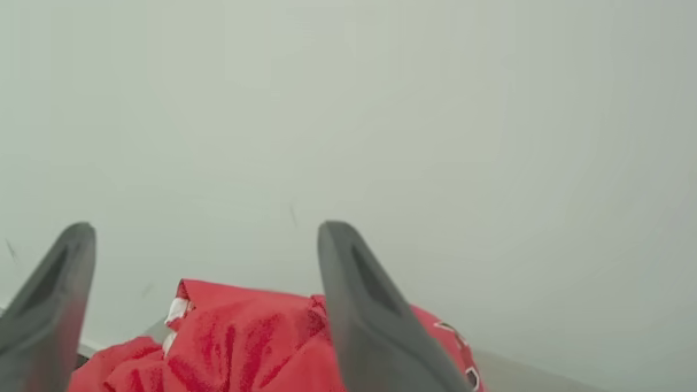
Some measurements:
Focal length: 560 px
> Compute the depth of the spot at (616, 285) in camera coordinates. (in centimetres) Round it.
60
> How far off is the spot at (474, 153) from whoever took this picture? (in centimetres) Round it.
60
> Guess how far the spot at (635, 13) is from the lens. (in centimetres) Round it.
56
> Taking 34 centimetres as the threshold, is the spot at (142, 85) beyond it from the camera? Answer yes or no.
yes
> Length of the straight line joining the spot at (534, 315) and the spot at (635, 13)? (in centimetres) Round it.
29
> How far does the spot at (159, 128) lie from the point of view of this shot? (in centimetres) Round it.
67
